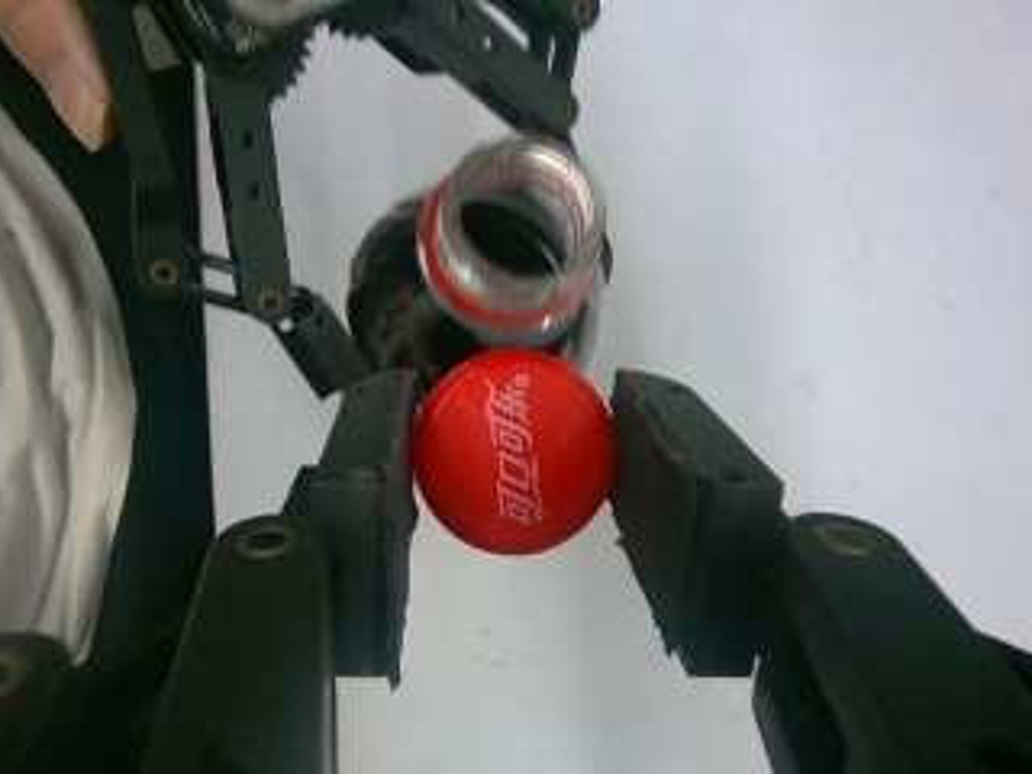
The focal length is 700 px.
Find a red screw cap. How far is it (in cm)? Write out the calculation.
Position in the image: (511, 453)
Endpoints: (514, 349), (514, 553)
Apparent size = 553 - 349 = 204 px
True size ≈ 3.0 cm
Depth = focal length · true size / apparent size = 700 · 3.0 / 204 = 10.3 cm
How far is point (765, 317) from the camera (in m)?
0.330
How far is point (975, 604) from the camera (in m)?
0.320
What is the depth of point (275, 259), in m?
0.151
